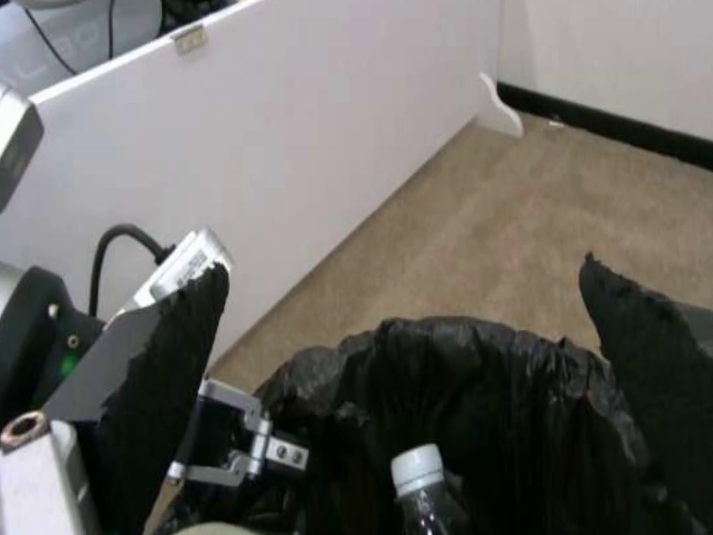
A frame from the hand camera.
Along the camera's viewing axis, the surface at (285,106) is 75.4 centimeters out.
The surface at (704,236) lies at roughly 84.1 centimeters from the camera.
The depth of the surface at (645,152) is 104.3 centimeters.
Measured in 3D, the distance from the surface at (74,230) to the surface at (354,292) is 47.6 centimeters.
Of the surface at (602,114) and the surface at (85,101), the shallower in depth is the surface at (85,101).
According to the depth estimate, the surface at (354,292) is 87.0 centimeters from the camera.
